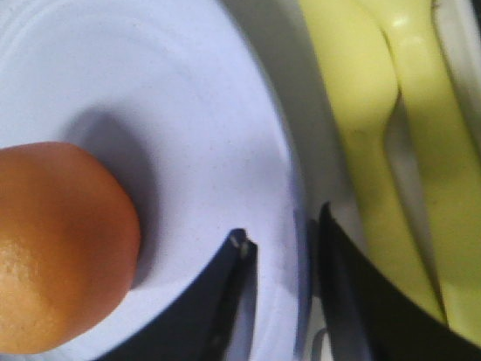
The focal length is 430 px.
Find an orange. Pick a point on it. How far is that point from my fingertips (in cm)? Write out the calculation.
Where the fingertips would meet: pixel (287, 259), depth ≈ 11.7 cm
Orange: pixel (71, 227), depth ≈ 13.2 cm
Forward = object depth − fingertip depth = 13.2 − 11.7 = 1.5 cm
Right of the fingertips ≈ -6.6 cm
Down from the fingertips ≈ -0.5 cm
Distance = √(forward² + right² + down²) = √(1.5² + (-6.6)² + (-0.5)²) = 6.8 cm
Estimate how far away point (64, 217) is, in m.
0.13
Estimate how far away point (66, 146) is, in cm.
15.9
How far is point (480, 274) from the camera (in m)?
0.11
